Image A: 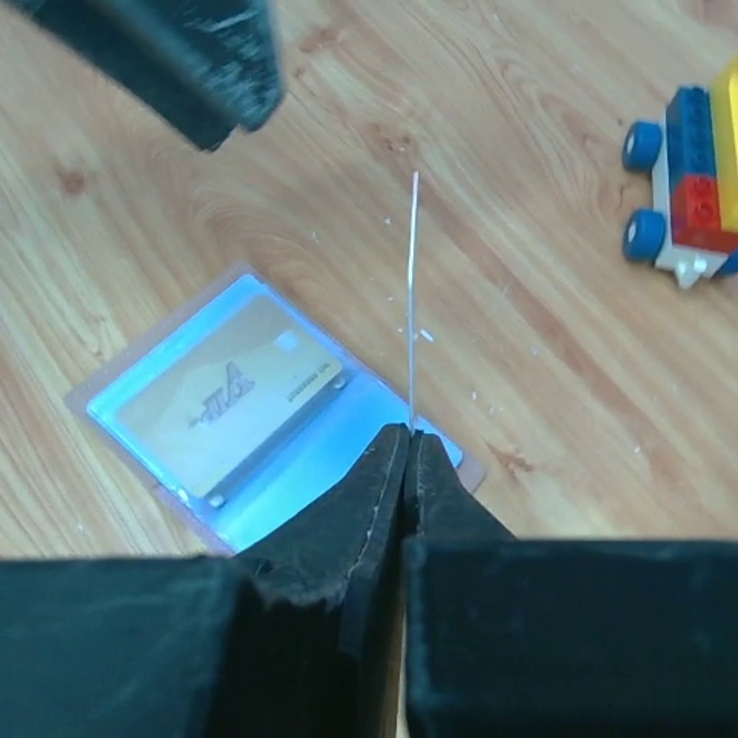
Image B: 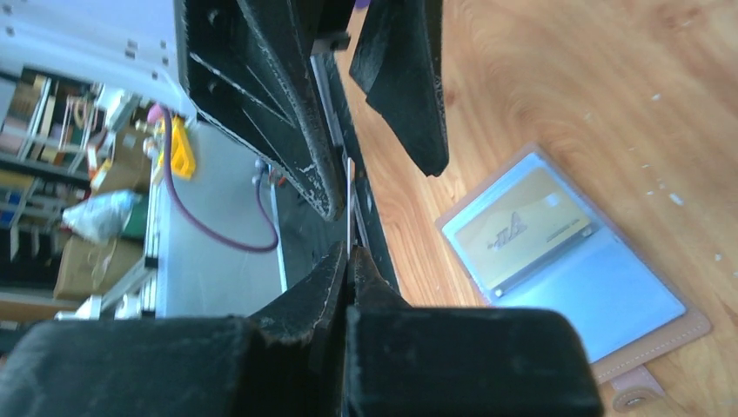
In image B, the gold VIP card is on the right.
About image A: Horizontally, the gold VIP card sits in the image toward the left.
